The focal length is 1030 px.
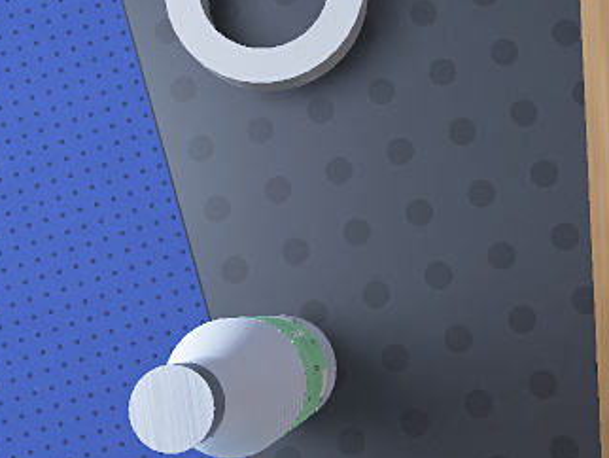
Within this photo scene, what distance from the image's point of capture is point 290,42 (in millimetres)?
578

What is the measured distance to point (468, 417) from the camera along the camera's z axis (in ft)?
1.876

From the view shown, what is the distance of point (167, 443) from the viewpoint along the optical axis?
1.183ft

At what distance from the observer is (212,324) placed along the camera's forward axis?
17.76 inches

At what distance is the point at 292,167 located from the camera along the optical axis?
1.959 ft

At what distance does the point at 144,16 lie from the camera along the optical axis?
61.7 centimetres

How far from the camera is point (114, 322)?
4.219 ft
